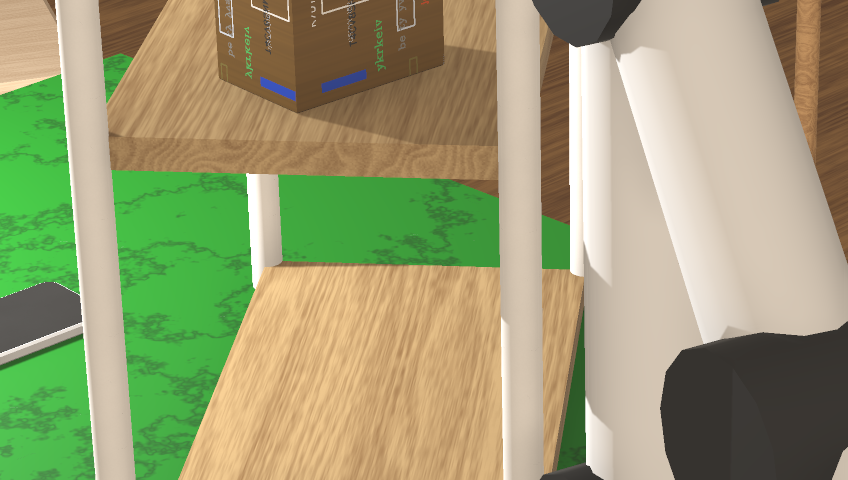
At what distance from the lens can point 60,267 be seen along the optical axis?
1.957 meters

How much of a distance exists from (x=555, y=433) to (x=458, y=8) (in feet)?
0.911

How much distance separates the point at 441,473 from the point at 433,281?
0.255 m

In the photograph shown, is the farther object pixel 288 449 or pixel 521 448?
pixel 288 449

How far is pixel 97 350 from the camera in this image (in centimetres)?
145.0

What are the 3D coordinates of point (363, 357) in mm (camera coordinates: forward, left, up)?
(1784, 38, -73)

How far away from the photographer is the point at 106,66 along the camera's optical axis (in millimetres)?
2299

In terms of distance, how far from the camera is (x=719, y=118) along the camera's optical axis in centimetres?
121.3

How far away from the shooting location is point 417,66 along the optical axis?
4.835 feet

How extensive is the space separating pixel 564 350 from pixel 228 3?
1.407ft

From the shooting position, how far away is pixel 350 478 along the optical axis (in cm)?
164.6

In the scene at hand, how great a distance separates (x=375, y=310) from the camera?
1.844 m

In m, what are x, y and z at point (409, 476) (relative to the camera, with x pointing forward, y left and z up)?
(1.647, 0.008, -0.136)

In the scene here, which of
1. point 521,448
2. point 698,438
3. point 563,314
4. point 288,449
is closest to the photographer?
point 698,438

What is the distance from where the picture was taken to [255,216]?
189.3cm

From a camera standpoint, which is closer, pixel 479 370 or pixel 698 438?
pixel 698 438

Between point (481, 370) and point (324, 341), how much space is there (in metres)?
0.108

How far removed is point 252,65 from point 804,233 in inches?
14.26

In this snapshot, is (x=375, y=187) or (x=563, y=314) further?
(x=375, y=187)

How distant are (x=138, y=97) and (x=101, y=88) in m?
0.061

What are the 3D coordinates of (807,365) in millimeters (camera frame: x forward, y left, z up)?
(1161, -155, -51)

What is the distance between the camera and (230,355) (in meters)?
1.791

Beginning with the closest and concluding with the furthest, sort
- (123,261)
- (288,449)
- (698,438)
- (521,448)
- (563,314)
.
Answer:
(698,438)
(521,448)
(288,449)
(563,314)
(123,261)
